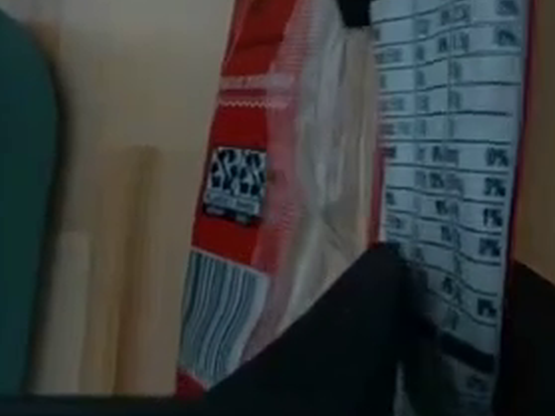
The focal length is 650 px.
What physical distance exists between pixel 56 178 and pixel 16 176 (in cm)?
1.4

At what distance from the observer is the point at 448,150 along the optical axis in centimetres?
9.0

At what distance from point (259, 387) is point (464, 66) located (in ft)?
0.169

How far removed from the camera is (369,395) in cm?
6.3

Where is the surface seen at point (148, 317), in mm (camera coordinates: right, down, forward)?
(-35, 31, 192)

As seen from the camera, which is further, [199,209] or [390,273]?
[199,209]

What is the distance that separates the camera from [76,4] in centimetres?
21.0

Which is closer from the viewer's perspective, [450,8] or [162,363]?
[450,8]

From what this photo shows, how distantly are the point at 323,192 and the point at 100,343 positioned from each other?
0.092 metres

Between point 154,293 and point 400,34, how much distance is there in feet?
0.386

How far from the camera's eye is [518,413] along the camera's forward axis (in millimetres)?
77

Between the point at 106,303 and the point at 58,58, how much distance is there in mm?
78

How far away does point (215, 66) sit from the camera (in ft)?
0.601

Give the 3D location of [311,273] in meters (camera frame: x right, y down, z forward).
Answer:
(0.008, 0.015, 0.148)

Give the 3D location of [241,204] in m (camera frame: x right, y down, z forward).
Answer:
(-0.008, -0.001, 0.156)

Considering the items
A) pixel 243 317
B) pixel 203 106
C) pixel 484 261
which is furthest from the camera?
pixel 203 106

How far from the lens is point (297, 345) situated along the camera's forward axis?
0.071 m

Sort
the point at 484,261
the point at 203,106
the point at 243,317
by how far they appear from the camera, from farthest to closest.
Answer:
1. the point at 203,106
2. the point at 243,317
3. the point at 484,261

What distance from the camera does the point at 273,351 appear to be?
70 millimetres

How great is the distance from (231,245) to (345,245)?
0.094ft

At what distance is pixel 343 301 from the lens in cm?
8.2

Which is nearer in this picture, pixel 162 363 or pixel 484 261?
pixel 484 261

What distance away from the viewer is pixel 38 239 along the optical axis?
8.18 inches
